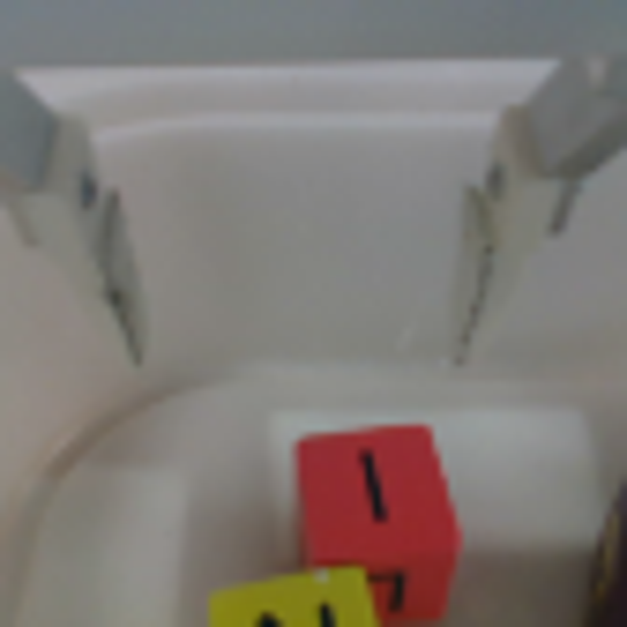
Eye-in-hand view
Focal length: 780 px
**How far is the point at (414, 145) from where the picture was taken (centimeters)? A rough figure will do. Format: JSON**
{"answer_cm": 22}

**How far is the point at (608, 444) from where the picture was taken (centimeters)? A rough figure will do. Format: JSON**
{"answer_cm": 24}

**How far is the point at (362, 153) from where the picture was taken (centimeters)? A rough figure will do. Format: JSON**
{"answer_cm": 22}

